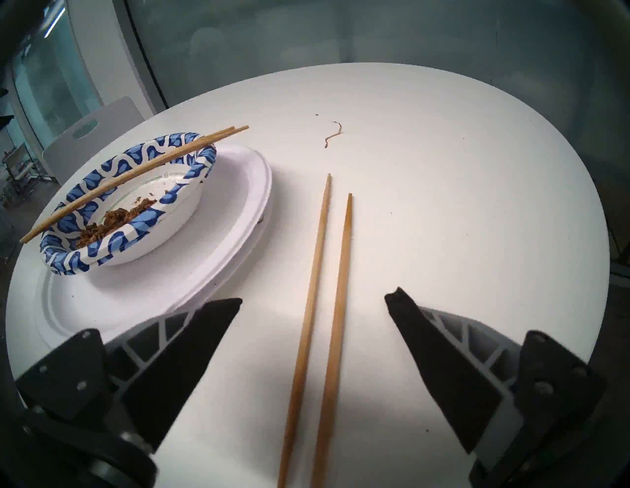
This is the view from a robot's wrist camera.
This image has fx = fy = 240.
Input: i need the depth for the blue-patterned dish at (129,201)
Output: 24.5 centimeters
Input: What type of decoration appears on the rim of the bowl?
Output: Blue and white swirling shapes
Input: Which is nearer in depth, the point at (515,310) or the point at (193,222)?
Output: the point at (515,310)
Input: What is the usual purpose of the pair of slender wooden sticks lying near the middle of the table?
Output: They are normally used as chopsticks for picking up and eating food.
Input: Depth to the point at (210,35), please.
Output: 77.5 centimeters
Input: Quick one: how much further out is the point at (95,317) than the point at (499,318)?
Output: 3.3 centimeters
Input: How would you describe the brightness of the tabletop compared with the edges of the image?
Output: Bright tabletop, darker edges
